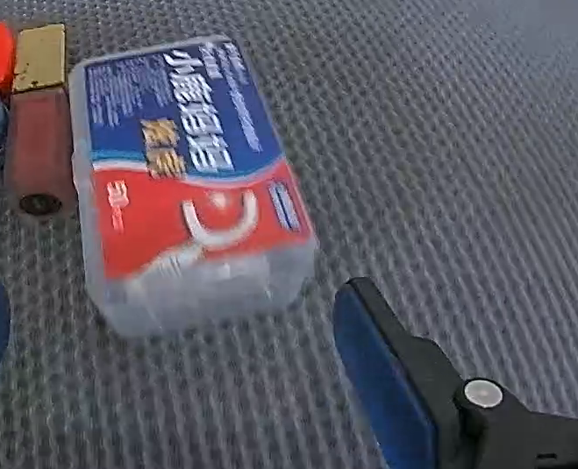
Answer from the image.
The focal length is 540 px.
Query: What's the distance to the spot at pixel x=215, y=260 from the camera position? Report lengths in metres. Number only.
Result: 0.138
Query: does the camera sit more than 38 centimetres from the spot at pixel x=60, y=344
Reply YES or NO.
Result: NO.
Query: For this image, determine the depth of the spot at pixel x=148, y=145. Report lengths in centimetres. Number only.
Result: 15.0
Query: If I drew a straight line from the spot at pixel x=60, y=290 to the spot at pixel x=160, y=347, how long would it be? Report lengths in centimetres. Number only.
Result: 3.9
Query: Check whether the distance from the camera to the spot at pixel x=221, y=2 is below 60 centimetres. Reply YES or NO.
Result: YES.
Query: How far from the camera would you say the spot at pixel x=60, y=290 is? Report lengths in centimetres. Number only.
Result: 16.5
